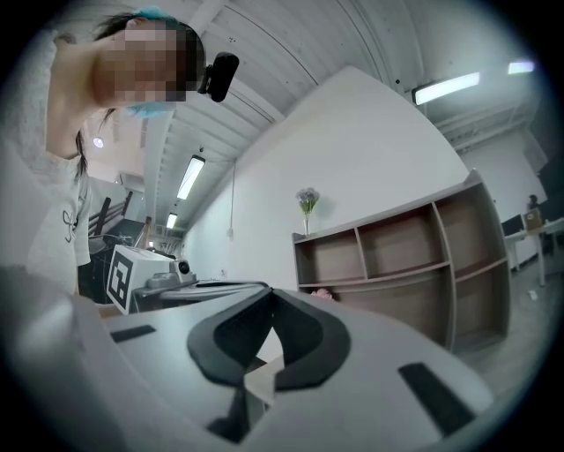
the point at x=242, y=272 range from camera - 1.21 m
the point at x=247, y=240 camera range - 1.26 m
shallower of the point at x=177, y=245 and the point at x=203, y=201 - the point at x=203, y=201
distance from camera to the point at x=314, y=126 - 0.94 m
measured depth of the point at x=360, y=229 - 0.50 m
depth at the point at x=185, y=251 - 3.44 m
